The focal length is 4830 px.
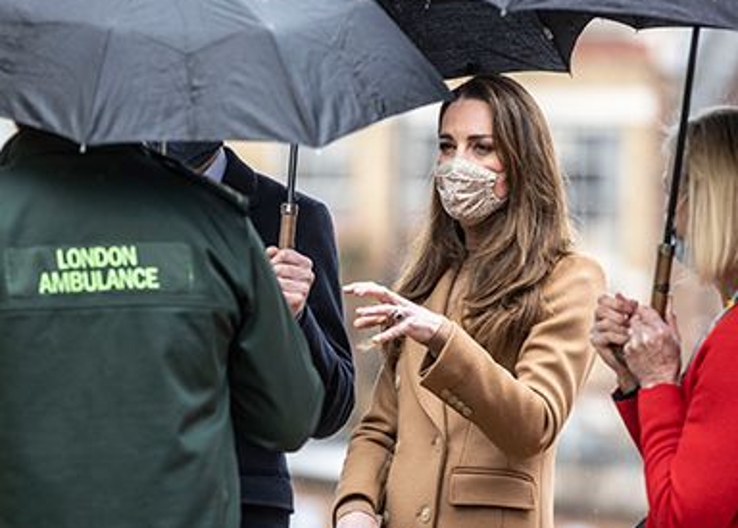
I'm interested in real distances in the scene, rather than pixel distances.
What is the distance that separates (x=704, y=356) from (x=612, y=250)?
45.2 metres

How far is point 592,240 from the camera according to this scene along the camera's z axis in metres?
54.1

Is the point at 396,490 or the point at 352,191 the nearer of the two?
the point at 396,490

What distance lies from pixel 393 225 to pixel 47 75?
46651mm

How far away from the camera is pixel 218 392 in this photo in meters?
8.20

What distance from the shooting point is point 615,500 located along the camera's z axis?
4830 centimetres

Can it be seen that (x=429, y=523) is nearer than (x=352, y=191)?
Yes

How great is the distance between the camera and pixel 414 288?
34.0 feet

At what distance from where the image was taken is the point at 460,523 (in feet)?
32.4

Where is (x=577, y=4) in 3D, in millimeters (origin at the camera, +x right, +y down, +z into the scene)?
(374, -465, 8655)

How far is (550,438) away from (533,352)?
0.67 ft

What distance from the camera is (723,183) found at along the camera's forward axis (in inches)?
350

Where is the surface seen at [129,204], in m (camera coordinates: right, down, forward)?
(-0.40, -0.10, 8.16)

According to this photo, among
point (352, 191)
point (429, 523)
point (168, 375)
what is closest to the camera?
point (168, 375)

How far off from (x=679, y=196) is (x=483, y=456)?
82 centimetres

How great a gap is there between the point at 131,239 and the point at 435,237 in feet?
7.59

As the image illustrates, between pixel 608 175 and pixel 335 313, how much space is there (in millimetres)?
44652

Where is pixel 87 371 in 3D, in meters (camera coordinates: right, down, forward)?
(-0.46, 0.18, 7.98)

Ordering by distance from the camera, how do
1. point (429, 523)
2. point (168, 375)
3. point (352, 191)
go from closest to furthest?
point (168, 375), point (429, 523), point (352, 191)

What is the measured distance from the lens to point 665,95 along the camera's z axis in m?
55.2

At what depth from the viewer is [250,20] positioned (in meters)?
8.37

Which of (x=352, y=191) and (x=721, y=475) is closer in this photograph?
(x=721, y=475)

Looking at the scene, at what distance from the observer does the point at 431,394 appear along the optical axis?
10.0 meters
